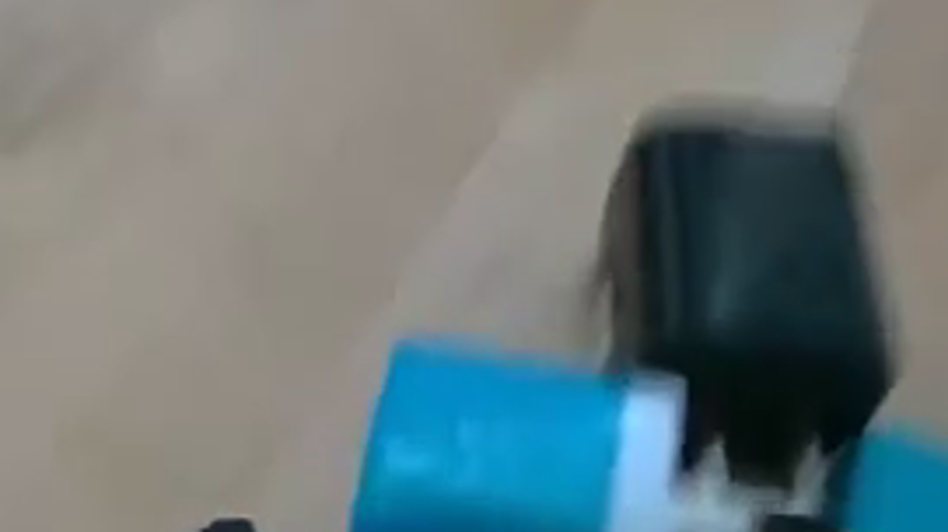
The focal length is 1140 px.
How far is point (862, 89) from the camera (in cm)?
20.7
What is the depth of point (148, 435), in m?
0.16
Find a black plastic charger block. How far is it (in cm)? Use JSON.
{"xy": [732, 246], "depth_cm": 14.5}
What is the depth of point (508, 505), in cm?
12.8
